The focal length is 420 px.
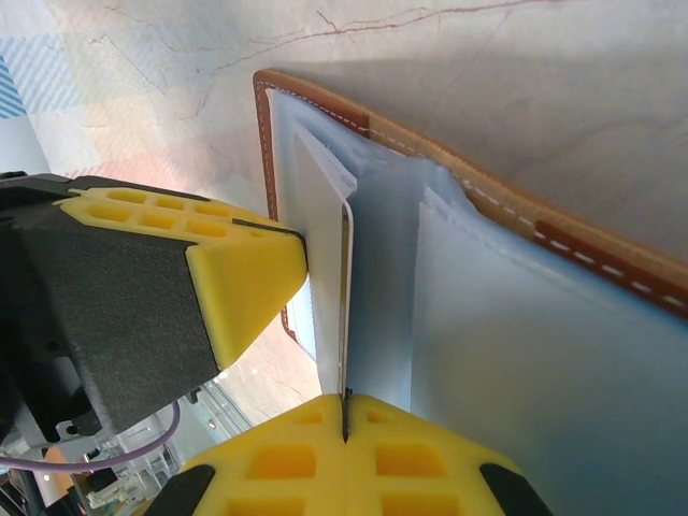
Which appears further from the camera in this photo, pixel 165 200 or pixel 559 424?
pixel 165 200

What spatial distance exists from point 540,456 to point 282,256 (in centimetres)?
7.8

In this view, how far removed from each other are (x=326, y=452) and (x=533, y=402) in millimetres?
45

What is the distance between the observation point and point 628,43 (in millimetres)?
59

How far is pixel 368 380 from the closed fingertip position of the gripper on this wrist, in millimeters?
18

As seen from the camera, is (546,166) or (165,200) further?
(165,200)

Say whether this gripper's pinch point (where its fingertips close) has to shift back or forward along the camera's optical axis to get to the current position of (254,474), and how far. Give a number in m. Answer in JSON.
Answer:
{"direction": "back", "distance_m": 0.024}

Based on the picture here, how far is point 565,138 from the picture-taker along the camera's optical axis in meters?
0.07

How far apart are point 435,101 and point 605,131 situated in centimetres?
3.2

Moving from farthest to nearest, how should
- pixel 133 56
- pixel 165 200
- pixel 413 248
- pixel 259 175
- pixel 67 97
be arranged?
pixel 67 97 > pixel 133 56 > pixel 259 175 > pixel 165 200 > pixel 413 248

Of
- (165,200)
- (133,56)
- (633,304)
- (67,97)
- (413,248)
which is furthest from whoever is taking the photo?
(67,97)

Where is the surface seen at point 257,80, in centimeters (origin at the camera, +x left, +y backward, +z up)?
(2.4, -12.6, 5.4)

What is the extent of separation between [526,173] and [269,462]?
2.67 inches

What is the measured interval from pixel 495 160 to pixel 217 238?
0.07 meters

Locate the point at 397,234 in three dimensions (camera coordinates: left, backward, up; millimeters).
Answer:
(-13, -92, 5)

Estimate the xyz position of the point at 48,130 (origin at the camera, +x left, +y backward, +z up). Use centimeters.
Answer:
(29.9, -43.1, 13.3)

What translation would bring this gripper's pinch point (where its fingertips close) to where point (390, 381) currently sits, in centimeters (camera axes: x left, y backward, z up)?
(-1.2, -1.8, 0.3)

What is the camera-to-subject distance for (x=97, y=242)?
0.09 meters

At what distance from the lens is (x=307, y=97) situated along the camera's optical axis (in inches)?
4.35

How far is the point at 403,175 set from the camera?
87mm

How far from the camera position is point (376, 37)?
0.09m

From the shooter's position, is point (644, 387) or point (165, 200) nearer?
point (644, 387)

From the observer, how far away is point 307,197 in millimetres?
115

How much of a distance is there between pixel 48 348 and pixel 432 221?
9.5 cm

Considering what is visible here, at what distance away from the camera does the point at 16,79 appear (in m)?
0.44

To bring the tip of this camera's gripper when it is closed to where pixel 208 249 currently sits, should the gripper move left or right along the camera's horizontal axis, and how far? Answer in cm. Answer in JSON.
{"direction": "left", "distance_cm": 3.2}

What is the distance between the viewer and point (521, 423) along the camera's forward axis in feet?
0.29
